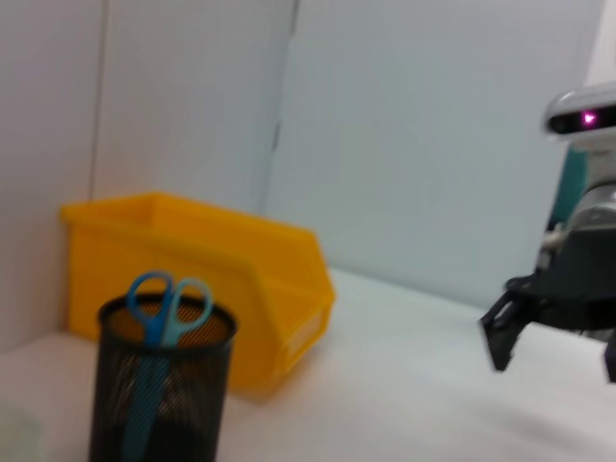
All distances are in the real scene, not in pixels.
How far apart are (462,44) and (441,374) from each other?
1.451ft

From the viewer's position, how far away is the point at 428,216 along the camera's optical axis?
0.837 meters

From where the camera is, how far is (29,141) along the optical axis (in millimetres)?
456

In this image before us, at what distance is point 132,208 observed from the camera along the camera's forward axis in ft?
1.922

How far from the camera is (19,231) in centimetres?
46.9

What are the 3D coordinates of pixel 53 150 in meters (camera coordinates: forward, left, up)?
(0.481, 0.202, 0.068)

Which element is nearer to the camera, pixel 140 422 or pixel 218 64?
pixel 140 422

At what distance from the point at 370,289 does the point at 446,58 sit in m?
0.329

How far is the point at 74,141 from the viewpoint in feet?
1.645

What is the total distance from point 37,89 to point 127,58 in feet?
0.355

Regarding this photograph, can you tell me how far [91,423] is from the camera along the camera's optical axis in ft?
1.161

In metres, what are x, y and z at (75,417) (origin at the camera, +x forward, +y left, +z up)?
(0.417, 0.159, -0.130)

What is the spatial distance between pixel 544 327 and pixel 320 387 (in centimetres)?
39.9

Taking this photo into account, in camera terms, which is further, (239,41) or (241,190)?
(241,190)

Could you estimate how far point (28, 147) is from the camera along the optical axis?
0.457 m

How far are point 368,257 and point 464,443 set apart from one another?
0.430 meters

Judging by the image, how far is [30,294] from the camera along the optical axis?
49.7 cm

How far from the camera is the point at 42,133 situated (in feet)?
1.530

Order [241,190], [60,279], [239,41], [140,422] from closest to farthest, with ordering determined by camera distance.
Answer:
[140,422] → [60,279] → [239,41] → [241,190]

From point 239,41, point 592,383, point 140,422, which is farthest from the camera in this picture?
point 239,41

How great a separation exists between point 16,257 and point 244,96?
39.2cm

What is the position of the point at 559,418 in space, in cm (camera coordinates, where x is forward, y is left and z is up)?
(54.3, -23.7, -16.9)
